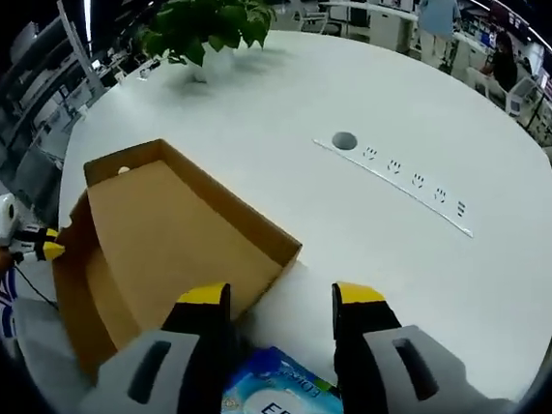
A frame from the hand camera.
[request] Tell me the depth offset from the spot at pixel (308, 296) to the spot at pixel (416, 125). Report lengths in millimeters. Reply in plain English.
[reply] 92 mm behind.
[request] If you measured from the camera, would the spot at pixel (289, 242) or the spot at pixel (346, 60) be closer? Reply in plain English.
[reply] Pretty sure it's the spot at pixel (289, 242).
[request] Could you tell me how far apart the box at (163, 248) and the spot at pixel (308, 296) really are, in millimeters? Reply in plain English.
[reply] I'd say 160 mm.
